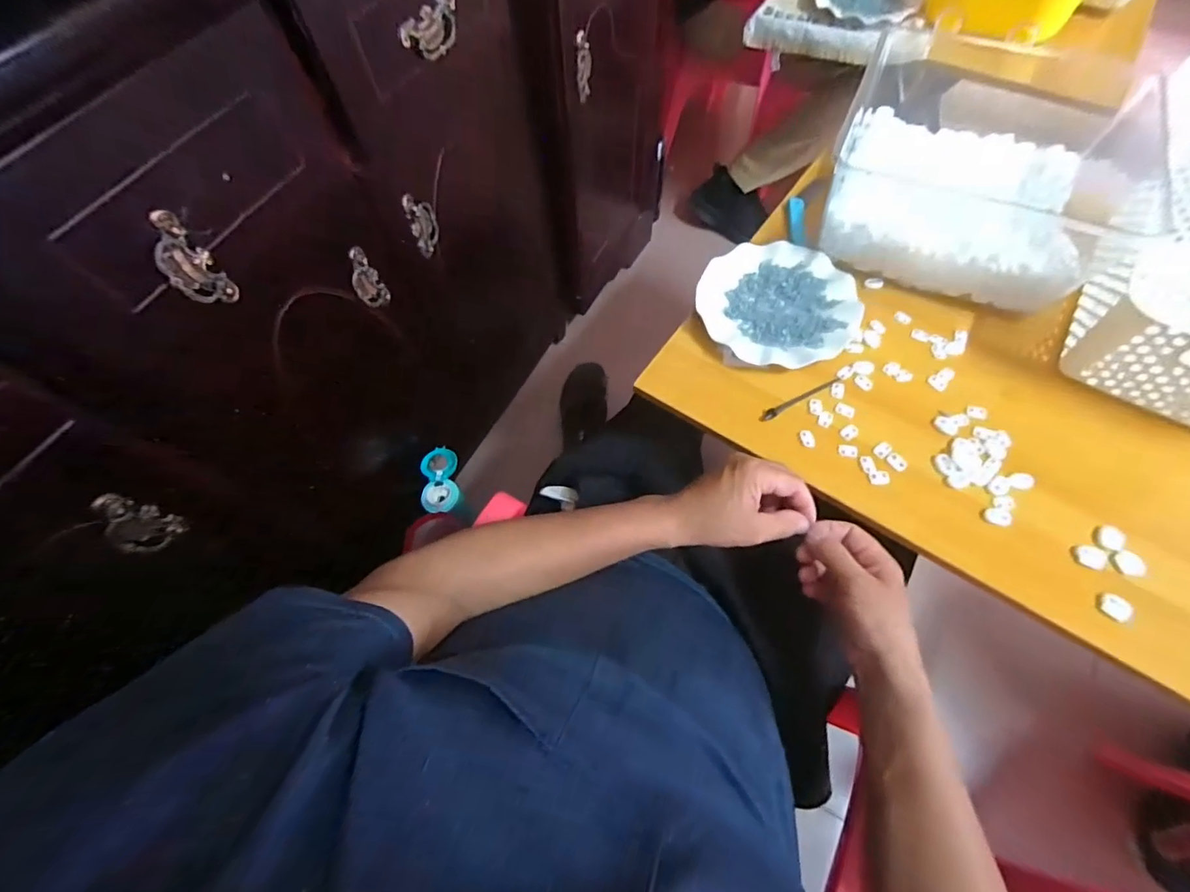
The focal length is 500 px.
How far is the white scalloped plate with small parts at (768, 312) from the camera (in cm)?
60.1
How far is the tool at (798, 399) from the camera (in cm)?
55.5
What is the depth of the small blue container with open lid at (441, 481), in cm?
86.3
